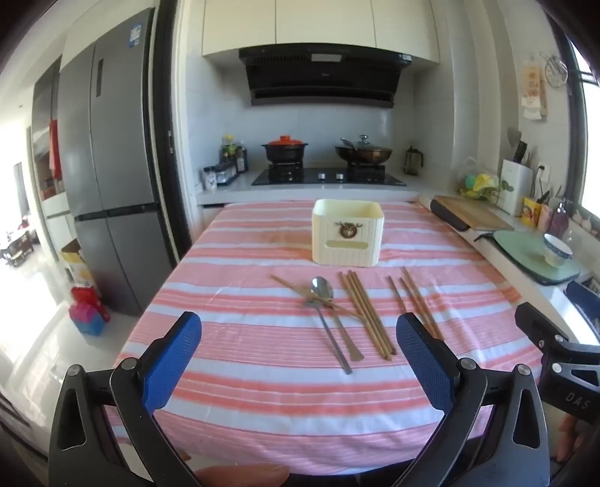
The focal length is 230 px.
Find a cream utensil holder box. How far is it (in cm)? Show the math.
Position in the image: (347, 229)
Opposite edges: (312, 232), (382, 234)
Size in pixels = sqrt((382 - 312)^2 + (234 - 232)^2) = 70 px
Physical size ≈ 15.7 cm
Distance from the camera = focal length * physical size / size in pixels = 230 * 15.7 / 70 = 51.6 cm
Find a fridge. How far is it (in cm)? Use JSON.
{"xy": [109, 169], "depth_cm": 83.1}
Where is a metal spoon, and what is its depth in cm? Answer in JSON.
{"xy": [321, 288], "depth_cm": 44.7}
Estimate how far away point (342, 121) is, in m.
1.315
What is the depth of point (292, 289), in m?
0.471
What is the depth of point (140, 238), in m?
1.007
